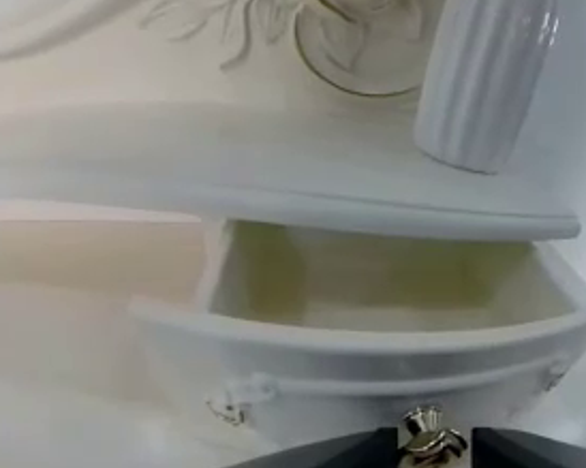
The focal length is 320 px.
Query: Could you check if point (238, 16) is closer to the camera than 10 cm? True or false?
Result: false
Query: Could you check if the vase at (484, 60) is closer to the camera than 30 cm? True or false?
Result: true
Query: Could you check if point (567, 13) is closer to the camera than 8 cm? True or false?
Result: false
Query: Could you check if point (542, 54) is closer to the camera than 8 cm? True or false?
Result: false
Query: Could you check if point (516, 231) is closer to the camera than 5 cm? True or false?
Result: false
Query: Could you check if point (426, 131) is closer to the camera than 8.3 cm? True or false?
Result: false
